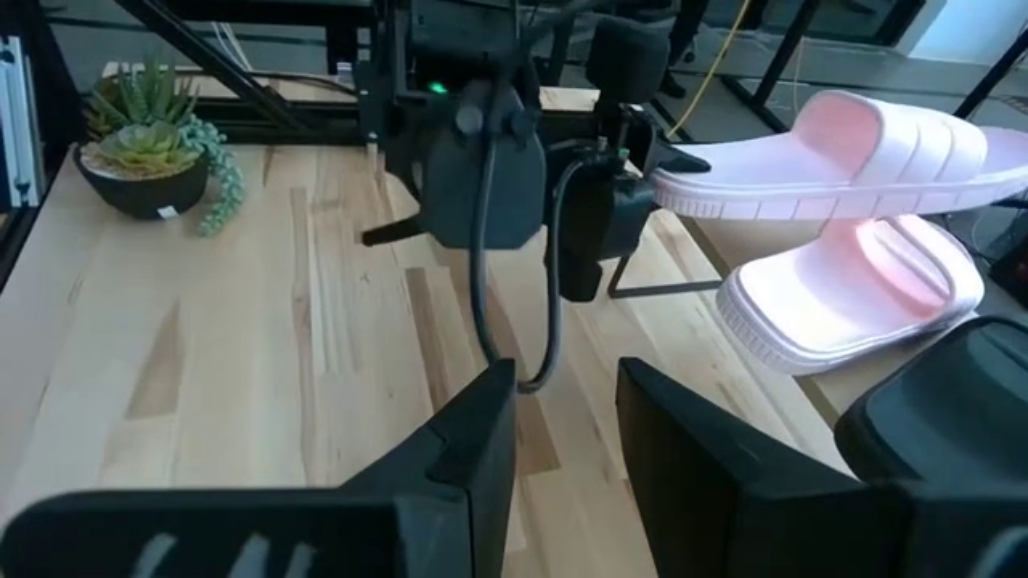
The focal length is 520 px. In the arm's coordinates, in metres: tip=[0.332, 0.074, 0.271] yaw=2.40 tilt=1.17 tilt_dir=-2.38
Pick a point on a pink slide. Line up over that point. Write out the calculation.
Pink slide: pixel (876, 286)
Where the gripper would land: below the picture
Gap right in the picture ≈ 0.245 m
Gap up in the picture ≈ 0.187 m
Picture right, in the arm's axes = (cos(yaw), sin(yaw)) = (cos(2.40), sin(2.40)) = (-0.737, 0.675)
Picture up, in the arm's axes = (-sin(yaw), cos(yaw)) = (-0.675, -0.737)
Move = gap right × picture right + gap up × picture up = 0.245 × (-0.737, 0.675) + 0.187 × (-0.675, -0.737) = (-0.307, 0.028) m
New position = tip + move = (0.332, 0.074) + (-0.307, 0.028) = (0.025, 0.102) m
Distance to move = √((-0.307)² + 0.028²) = 0.308 m
Lined up already (within 0.02 m)? 0.308 ≥ 0.02, so no
